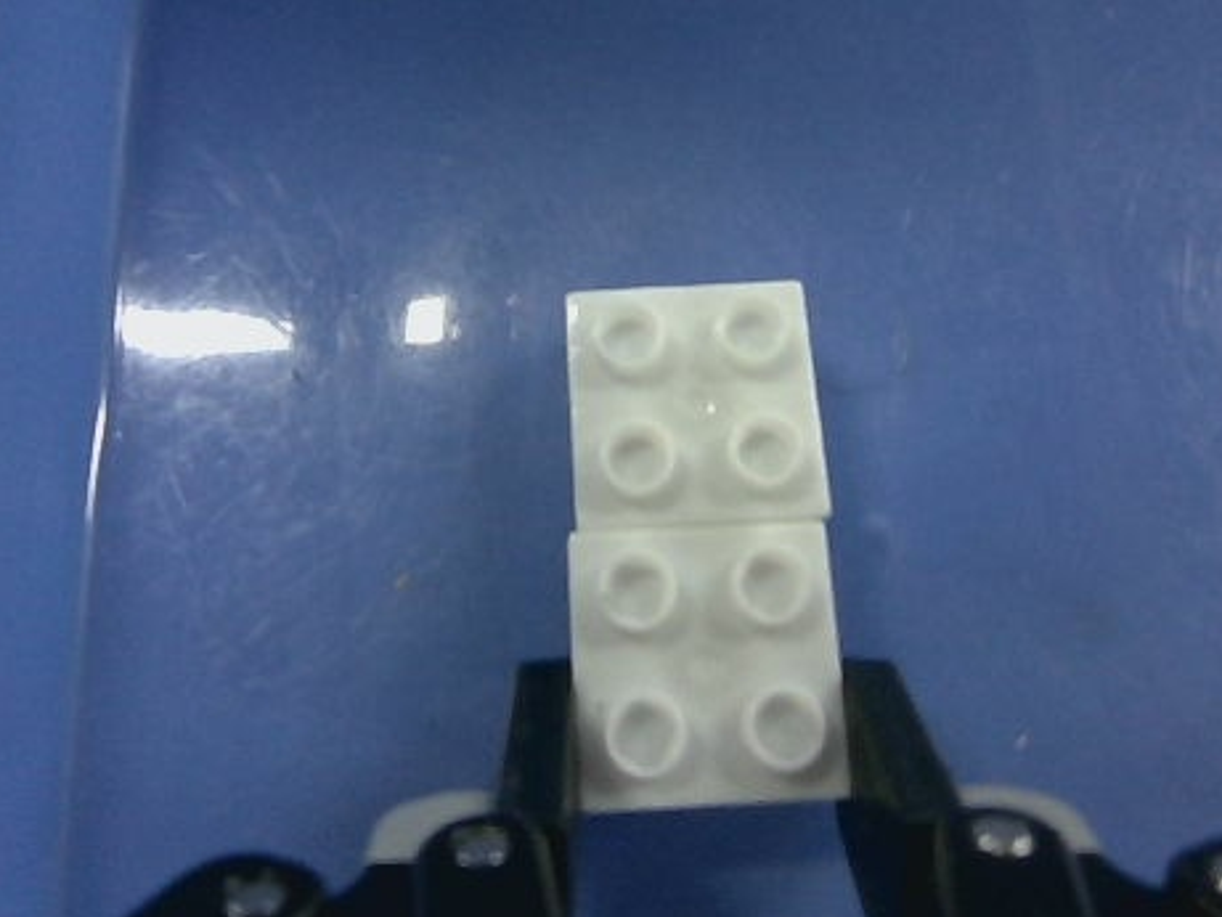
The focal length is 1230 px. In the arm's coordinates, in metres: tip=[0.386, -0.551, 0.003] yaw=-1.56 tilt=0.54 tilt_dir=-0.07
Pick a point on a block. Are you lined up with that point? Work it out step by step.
Block: pixel (695, 425)
Going straight down, the gripper lands at: (705, 737)
Offset right in the picture ≈ -0.001 m
Offset up in the picture ≈ 0.037 m
Picture right, in the arm's axes = (cos(yaw), sin(yaw)) = (cos(-1.56), sin(-1.56)) = (0.011, -1.000)
Picture up, in the arm's axes = (-sin(yaw), cos(yaw)) = (1.000, 0.011)
Move = offset right · picture right + offset up · picture up = -0.001 · (0.011, -1.000) + 0.037 · (1.000, 0.011) = (0.037, 0.001) m
Target = tip + move = (0.386, -0.551) + (0.037, 0.001) = (0.423, -0.550) m
Length of the move = √(0.037² + 0.001²) = 0.037 m
Lined up (within 0.02 m)? 0.037 ≥ 0.02, so no
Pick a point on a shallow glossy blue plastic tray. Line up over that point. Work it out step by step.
Shallow glossy blue plastic tray: pixel (348, 14)
Going straight down, the gripper lands at: (705, 737)
Offset right in the picture ≈ -0.054 m
Offset up in the picture ≈ 0.115 m
Picture right, in the arm's axes = (cos(yaw), sin(yaw)) = (cos(-1.56), sin(-1.56)) = (0.011, -1.000)
Picture up, in the arm's axes = (-sin(yaw), cos(yaw)) = (1.000, 0.011)
Move = offset right · picture right + offset up · picture up = -0.054 · (0.011, -1.000) + 0.115 · (1.000, 0.011) = (0.114, 0.055) m
Target = tip + move = (0.386, -0.551) + (0.114, 0.055) = (0.500, -0.496) m
Length of the move = √(0.114² + 0.055²) = 0.127 m
Already lined up (within 0.02 m)? 0.127 ≥ 0.02, so no
